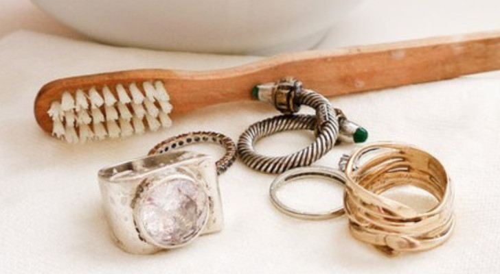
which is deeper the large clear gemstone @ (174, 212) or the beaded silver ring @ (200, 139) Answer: the beaded silver ring
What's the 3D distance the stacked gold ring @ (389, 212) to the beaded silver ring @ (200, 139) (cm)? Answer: 6.2 centimeters
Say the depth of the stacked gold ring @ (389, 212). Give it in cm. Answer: 21.6 centimeters
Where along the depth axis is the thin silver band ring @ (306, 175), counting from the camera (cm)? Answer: 24.6 centimeters
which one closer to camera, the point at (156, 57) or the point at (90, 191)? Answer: the point at (90, 191)
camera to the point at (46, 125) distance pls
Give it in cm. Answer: 26.1 centimeters
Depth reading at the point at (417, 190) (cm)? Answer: 24.0 centimeters
